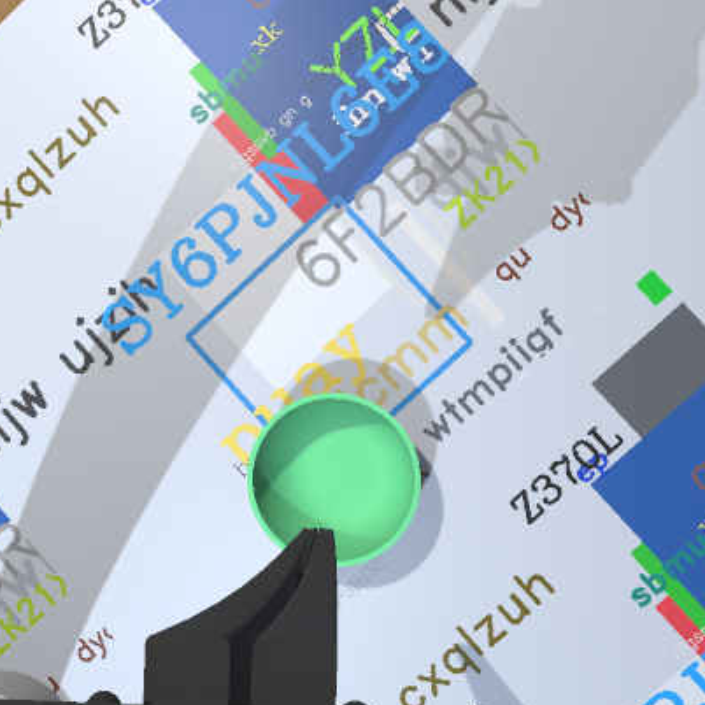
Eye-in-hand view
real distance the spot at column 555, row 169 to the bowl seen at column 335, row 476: 8.3 inches
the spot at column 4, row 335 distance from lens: 11.7 inches
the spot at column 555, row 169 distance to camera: 10.2 inches
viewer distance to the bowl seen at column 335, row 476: 10.7 inches
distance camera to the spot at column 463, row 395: 10.5 inches
